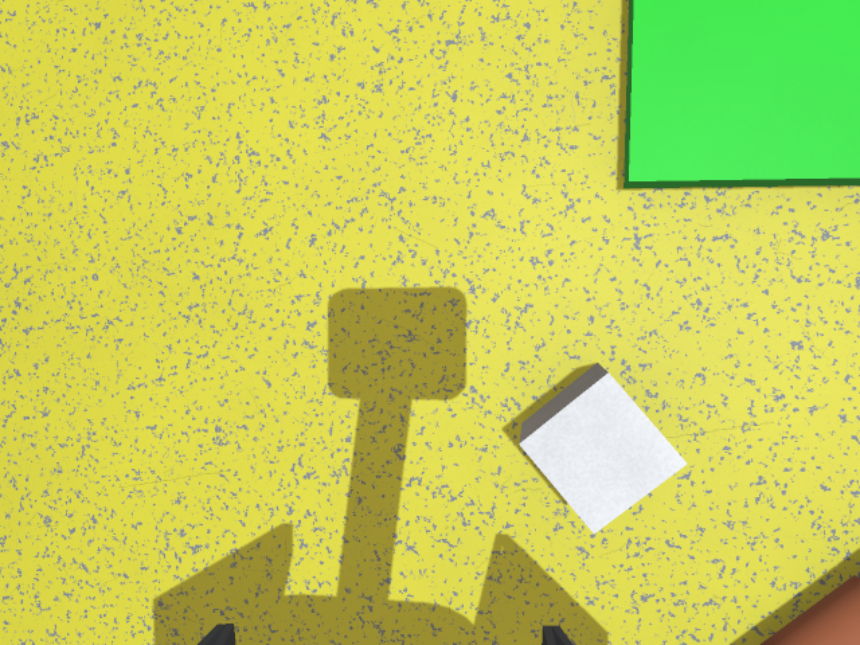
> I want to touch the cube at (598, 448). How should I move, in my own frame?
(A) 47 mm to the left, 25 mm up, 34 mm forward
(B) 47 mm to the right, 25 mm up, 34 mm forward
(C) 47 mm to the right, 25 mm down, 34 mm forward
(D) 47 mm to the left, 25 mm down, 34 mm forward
(B)
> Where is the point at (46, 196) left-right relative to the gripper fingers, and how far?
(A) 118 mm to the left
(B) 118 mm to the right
(A)
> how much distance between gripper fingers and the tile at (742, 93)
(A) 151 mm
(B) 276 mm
(A)
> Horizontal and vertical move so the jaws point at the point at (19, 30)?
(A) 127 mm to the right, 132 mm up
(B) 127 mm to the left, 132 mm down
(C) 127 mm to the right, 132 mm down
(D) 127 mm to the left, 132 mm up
(D)
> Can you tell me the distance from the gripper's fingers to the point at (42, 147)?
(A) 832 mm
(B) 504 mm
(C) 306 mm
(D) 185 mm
(D)
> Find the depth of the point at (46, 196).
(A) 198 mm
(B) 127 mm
(A)
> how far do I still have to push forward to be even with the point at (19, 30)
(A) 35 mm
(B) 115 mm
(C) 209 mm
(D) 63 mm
(B)
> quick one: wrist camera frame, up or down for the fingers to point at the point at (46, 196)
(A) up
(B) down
(A)
